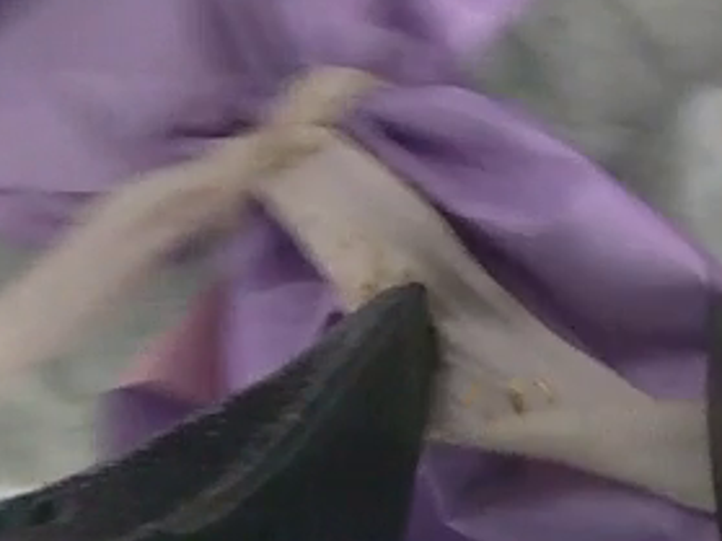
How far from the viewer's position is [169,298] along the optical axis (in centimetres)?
21.5

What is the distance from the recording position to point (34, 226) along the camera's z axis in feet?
0.673

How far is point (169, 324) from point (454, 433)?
0.061 m

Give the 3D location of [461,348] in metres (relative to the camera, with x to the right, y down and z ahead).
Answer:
(0.016, 0.012, 0.175)

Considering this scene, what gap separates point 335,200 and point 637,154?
54mm

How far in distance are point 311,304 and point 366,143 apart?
2.8 cm

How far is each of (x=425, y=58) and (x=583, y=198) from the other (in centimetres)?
3.7

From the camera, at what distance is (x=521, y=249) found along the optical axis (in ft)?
0.562

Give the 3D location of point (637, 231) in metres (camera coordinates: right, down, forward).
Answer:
(0.042, -0.006, 0.164)

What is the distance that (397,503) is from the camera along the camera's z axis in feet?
0.442

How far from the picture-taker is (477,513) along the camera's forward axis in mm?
185

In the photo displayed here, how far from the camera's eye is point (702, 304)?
166 mm

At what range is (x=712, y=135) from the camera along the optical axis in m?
0.188

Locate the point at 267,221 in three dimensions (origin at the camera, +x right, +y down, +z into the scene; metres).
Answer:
(-0.014, -0.008, 0.189)

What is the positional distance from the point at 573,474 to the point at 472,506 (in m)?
0.017

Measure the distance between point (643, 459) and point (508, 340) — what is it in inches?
1.14

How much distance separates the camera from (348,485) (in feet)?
0.367

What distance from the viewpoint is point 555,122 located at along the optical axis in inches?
7.67
